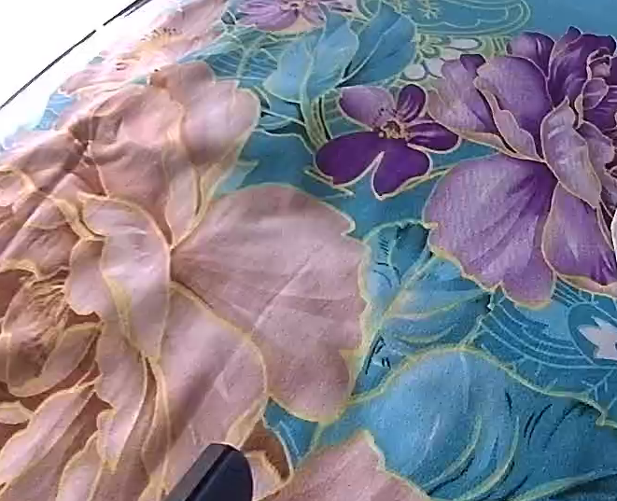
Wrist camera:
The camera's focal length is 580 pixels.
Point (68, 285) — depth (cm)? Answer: 24.4
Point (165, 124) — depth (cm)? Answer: 29.2
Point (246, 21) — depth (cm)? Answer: 35.9
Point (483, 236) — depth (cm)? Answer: 22.8
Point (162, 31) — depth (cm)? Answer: 36.9
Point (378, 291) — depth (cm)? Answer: 21.9
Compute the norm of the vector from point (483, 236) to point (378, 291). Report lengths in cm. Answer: 5.1
